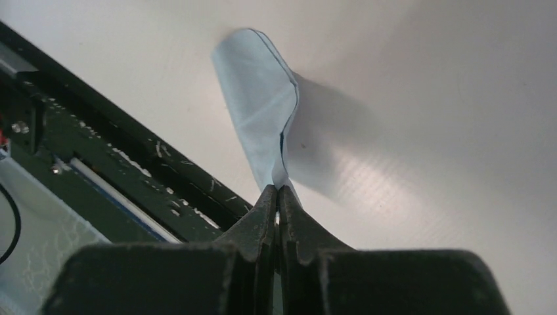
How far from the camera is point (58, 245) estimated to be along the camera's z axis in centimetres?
36.8

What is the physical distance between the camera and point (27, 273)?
0.435 meters

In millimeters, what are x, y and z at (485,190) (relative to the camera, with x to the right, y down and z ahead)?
(116, 19, 159)

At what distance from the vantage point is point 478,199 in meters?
0.162

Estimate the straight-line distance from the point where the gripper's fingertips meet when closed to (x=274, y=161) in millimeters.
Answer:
46

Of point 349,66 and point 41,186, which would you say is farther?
point 41,186

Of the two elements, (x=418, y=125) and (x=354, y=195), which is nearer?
(x=418, y=125)

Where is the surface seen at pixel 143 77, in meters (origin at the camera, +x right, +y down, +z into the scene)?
(-0.111, -0.065, 0.226)

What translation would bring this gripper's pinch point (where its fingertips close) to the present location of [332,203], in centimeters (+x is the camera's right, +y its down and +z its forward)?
(3.8, 1.5, 5.0)

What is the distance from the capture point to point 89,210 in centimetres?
31.1

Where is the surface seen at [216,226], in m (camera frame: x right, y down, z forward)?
(-0.057, 0.060, 0.249)

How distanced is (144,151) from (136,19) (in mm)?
116

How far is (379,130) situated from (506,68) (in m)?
0.067

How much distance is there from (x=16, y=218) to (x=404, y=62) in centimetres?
50.6

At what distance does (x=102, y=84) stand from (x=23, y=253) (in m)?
0.349

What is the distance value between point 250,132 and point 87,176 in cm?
21.5

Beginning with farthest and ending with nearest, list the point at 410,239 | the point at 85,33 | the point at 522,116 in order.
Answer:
the point at 85,33, the point at 410,239, the point at 522,116

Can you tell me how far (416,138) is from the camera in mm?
164

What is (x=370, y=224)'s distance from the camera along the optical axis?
194 mm

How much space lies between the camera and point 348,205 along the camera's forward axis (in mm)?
195

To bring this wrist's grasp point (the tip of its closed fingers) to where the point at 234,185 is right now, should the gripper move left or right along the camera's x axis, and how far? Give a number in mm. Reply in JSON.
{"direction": "left", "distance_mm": 35}

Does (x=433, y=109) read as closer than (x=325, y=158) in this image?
Yes

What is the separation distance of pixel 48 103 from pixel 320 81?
0.919 feet

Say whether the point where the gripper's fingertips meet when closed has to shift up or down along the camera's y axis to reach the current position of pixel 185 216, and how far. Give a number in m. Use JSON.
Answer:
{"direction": "down", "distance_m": 0.036}

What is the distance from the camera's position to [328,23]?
0.529 feet

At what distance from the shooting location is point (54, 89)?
0.280m

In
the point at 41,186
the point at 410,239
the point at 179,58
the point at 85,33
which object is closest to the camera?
the point at 410,239
